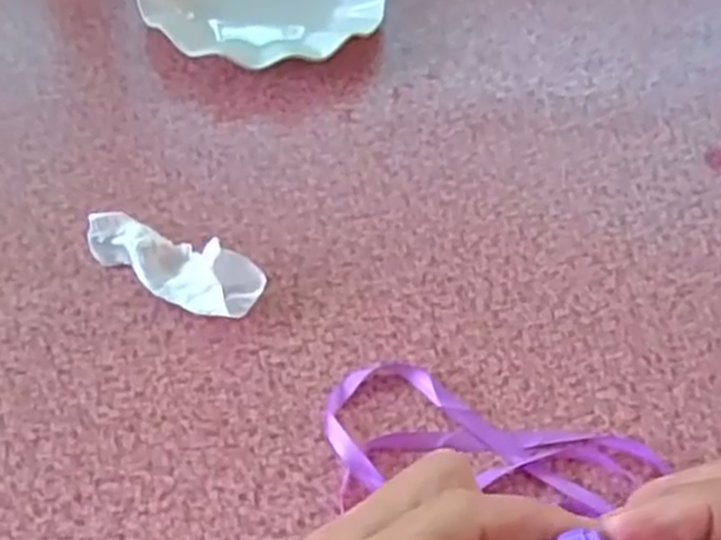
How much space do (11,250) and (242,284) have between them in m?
0.143

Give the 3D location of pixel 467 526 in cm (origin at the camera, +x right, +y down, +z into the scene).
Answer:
(2.9, 7.1, 22.3)

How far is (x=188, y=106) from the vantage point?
21.84 inches

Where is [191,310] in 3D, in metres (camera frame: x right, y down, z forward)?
(-0.096, 0.023, 0.456)

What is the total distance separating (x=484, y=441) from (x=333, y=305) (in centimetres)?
11.5

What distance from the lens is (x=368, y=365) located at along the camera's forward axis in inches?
17.57

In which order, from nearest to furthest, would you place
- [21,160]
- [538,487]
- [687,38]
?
1. [538,487]
2. [21,160]
3. [687,38]

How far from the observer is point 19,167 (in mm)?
510

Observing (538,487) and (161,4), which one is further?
(161,4)

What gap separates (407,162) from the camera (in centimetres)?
53.9

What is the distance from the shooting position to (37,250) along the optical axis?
47.5 cm

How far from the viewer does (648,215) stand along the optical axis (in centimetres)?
52.6

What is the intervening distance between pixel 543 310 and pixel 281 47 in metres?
0.266

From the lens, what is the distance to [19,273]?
465 mm

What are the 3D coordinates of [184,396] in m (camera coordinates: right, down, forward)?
(-0.093, 0.067, 0.427)

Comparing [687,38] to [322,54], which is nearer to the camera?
[322,54]

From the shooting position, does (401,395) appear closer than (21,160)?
Yes

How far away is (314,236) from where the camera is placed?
49.8 cm

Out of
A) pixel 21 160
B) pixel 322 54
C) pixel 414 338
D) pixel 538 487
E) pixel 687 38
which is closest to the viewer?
pixel 538 487

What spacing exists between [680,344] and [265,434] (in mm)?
240

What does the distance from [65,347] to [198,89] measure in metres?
0.216

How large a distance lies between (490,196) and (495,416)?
156mm

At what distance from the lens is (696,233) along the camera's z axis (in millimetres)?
518
